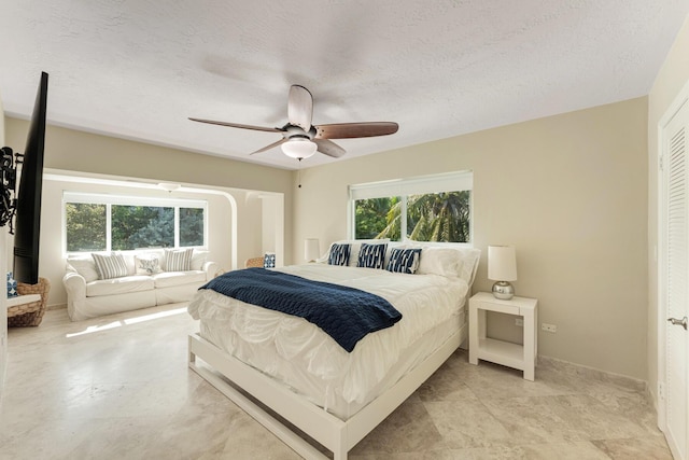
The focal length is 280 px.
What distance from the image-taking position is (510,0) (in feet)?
4.51

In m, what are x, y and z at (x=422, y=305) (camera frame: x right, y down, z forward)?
(0.59, 0.57, 2.15)

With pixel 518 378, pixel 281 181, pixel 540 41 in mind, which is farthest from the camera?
pixel 281 181

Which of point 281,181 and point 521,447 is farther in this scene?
point 281,181

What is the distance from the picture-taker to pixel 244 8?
143 centimetres

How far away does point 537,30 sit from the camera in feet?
5.18

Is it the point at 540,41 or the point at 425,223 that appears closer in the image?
the point at 540,41

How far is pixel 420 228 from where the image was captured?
3.83 m

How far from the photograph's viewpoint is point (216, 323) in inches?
95.4

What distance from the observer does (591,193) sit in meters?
2.56

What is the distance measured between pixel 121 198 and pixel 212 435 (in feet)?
17.3

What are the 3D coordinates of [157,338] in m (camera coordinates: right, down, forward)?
(-2.22, 1.29, 3.38)

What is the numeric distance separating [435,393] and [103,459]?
220cm

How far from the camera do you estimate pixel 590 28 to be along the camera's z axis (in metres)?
1.56

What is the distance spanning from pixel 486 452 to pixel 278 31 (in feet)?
8.86

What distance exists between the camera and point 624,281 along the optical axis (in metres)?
2.42

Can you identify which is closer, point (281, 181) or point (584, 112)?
point (584, 112)

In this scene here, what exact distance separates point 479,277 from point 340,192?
236cm

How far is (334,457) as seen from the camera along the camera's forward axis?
5.07 ft

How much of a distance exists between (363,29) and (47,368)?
3837 millimetres

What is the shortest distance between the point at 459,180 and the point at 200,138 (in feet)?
10.4

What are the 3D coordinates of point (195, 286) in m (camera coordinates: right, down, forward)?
(-2.77, 1.04, 5.29)

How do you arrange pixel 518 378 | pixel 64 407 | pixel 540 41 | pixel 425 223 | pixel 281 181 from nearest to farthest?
pixel 540 41, pixel 64 407, pixel 518 378, pixel 425 223, pixel 281 181
